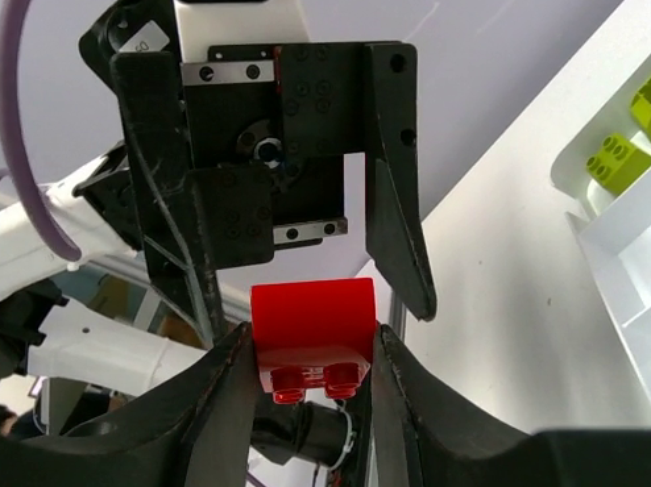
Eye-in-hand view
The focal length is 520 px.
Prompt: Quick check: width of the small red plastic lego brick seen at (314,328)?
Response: Around 1.2in, I'd say.

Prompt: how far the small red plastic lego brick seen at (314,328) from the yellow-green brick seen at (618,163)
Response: Around 11.6in.

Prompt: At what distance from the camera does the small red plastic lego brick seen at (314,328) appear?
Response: 5.2in.

